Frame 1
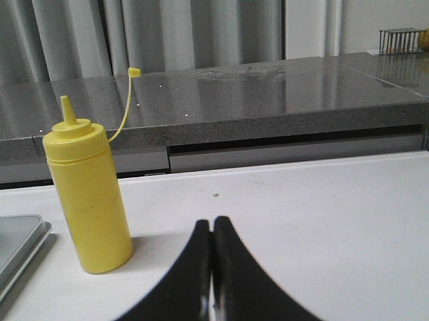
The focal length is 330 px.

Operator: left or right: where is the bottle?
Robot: left
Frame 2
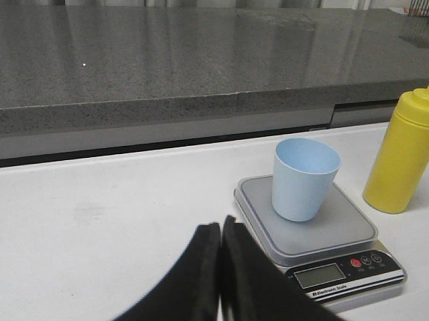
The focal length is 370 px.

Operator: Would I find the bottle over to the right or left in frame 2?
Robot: right
